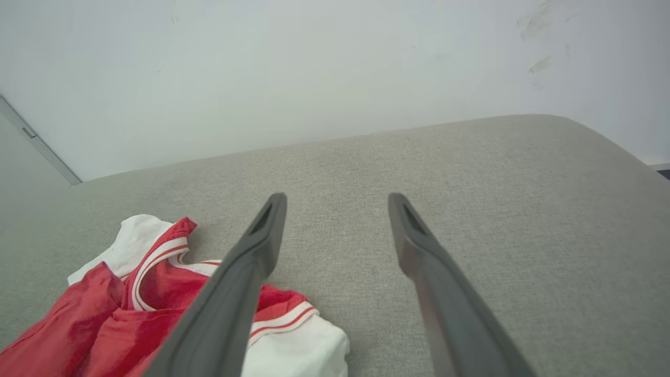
the point at (130, 201) range from camera (millimeters): 430
the point at (314, 261) distance from the point at (343, 197) (millimeters): 95
the point at (343, 197) z distance from camera (millimeters): 322
the point at (482, 86) ↔ the point at (217, 123) distance (millimeters): 650
Euclidean the point at (372, 346)–the point at (68, 92) (millimeters): 959
